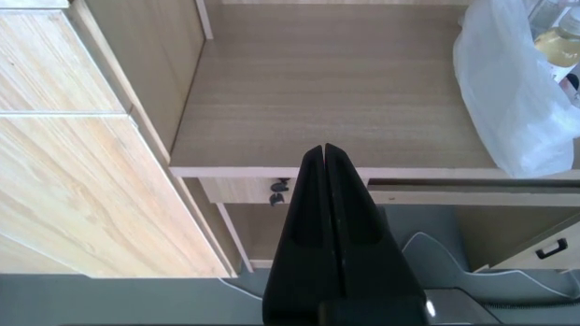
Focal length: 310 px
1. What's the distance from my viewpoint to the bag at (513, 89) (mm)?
439 mm.
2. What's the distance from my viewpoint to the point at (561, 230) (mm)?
740 mm.
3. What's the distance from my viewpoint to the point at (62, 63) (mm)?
335 mm.
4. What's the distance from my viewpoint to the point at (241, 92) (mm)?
587 mm.
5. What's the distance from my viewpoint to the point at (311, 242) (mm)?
75 mm.
